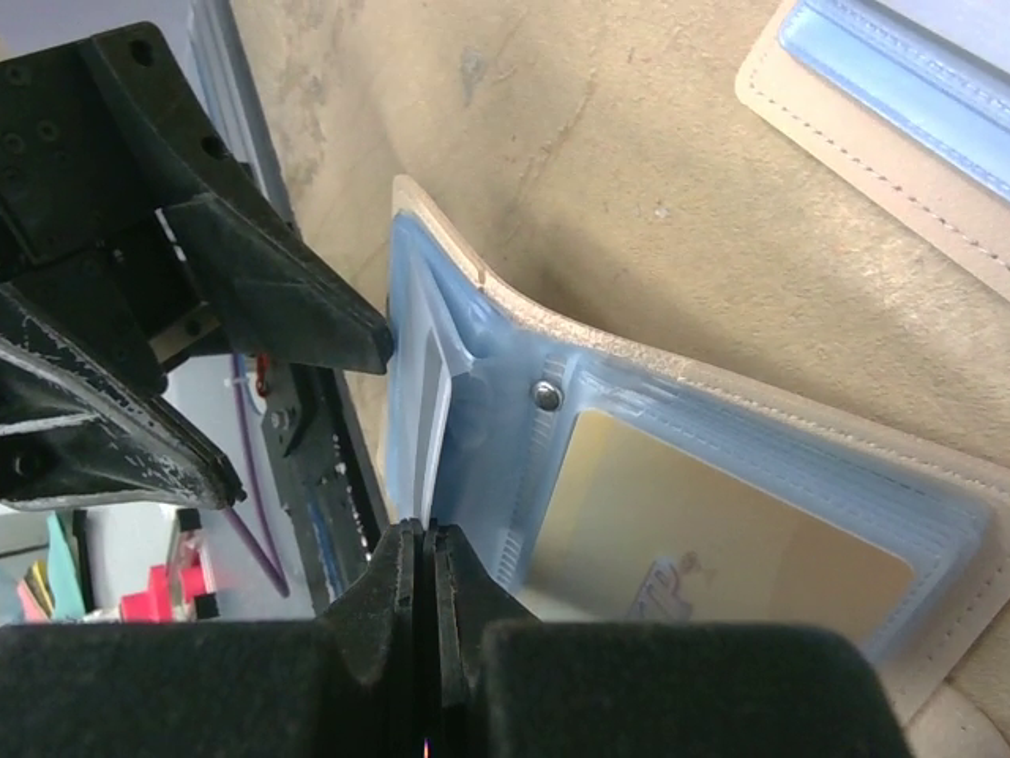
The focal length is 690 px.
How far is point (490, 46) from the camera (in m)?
0.21
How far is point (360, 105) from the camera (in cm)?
30.6
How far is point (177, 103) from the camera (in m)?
0.20
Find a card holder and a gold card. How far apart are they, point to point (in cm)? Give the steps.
Card holder: at (658, 490), depth ~ 14.5 cm
Gold card: at (668, 545), depth ~ 14.9 cm
Offset in the image plane ~ 1.3 cm
Depth offset = 14.9 - 14.5 = 0.4 cm
Straight-line distance = sqrt(offset in the image plane**2 + depth offset**2) = sqrt(1.3**2 + 0.4**2) = 1.4 cm
